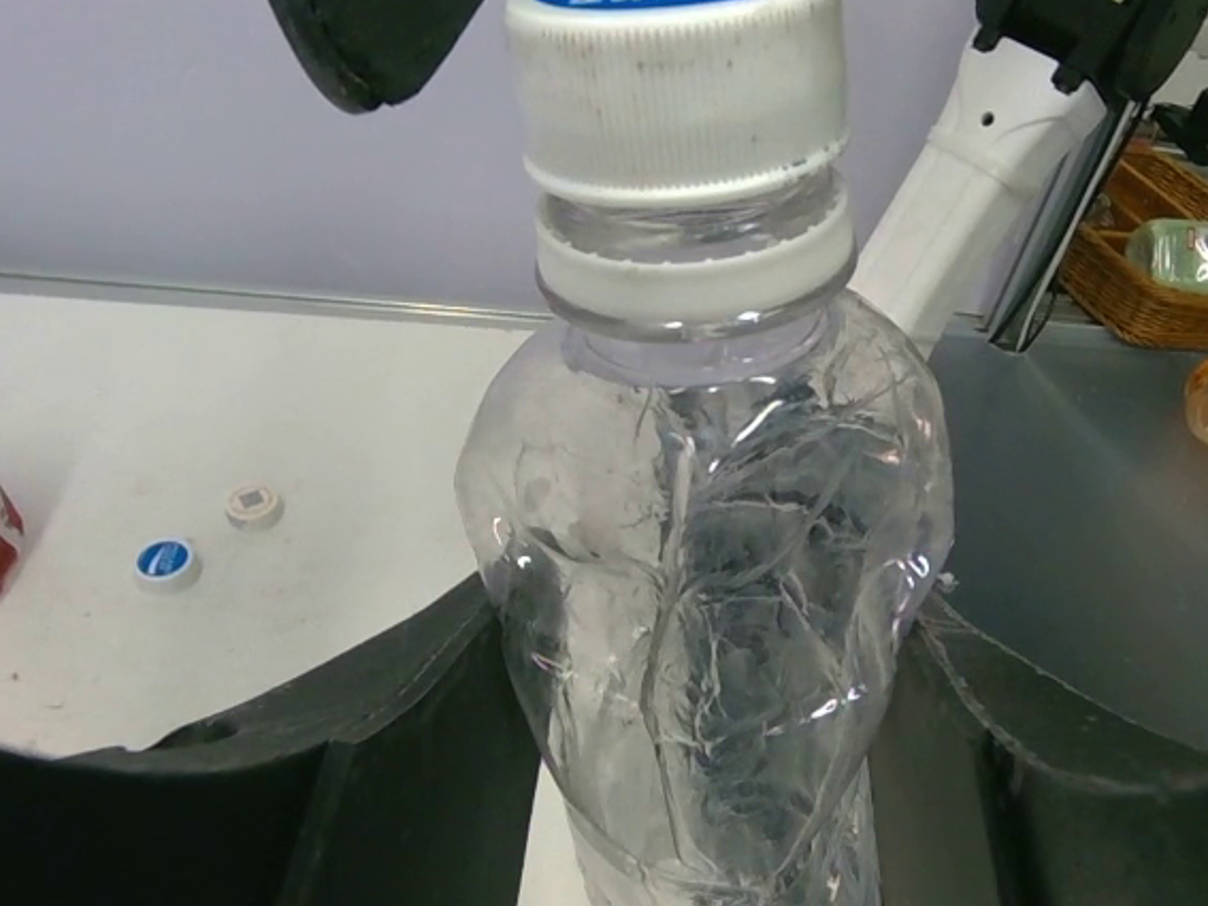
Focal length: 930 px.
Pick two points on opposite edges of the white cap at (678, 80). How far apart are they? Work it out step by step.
True size ≈ 2.6 cm
Opposite edges: (519, 88), (842, 72)
Size in the image = √((842 − 519)² + (88 − 72)²) = 323 px
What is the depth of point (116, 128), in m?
0.650
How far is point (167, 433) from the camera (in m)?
0.583
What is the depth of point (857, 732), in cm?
10.3
